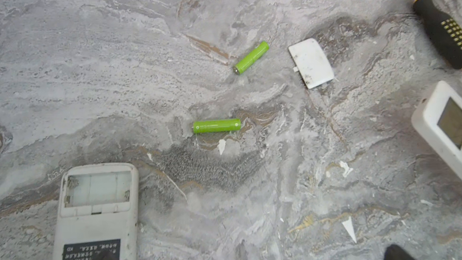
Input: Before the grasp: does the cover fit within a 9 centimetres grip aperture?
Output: yes
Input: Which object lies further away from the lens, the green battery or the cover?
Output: cover
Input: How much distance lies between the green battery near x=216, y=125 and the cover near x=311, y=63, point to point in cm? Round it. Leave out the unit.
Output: 12
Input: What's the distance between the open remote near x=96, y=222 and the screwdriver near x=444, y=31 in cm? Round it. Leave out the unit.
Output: 38
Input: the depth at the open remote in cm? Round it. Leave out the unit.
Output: 20
